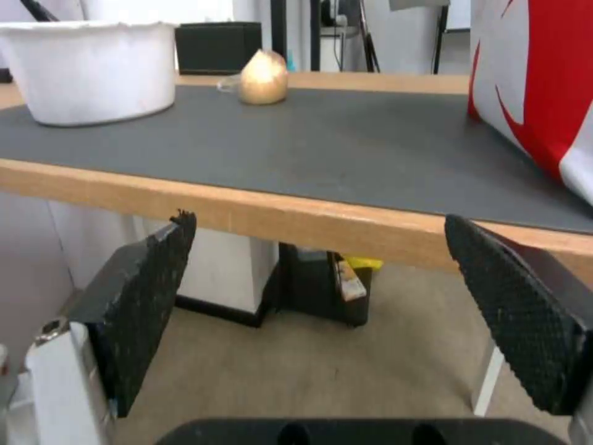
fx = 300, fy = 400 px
Tell me: the spot at (467,406) or the spot at (302,332), which is nearer the camera? Answer in a sentence.
Answer: The spot at (467,406) is the nearer one.
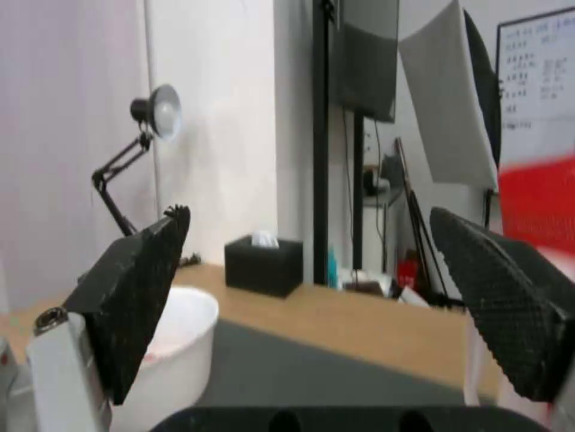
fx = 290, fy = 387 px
Tell me: the spot at (369,67) or the spot at (469,30), which is nearer the camera? Answer in a sentence.
Answer: The spot at (369,67) is the nearer one.
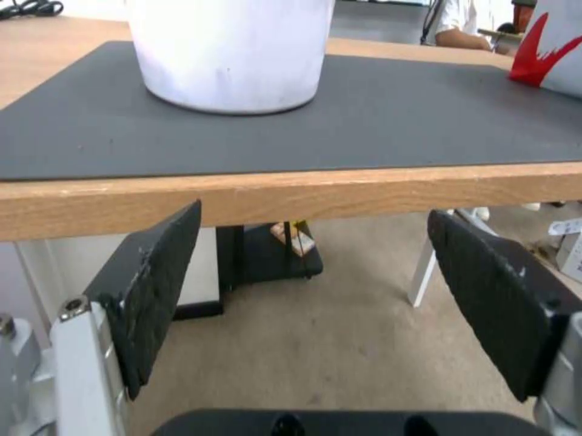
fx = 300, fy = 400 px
Tell me: the spot at (160,106) or the spot at (290,375), which is nearer the camera? Answer in a sentence.
Answer: The spot at (160,106) is the nearer one.
